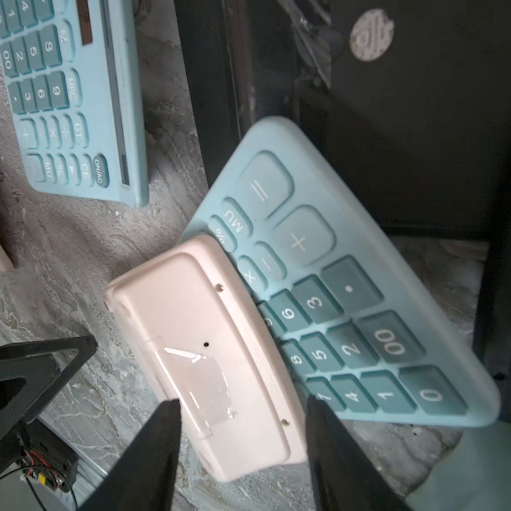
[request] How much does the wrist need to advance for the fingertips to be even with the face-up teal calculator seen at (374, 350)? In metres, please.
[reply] Close to 0.016 m.
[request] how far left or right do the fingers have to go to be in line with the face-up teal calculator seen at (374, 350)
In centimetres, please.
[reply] 4.6 cm right, roughly.
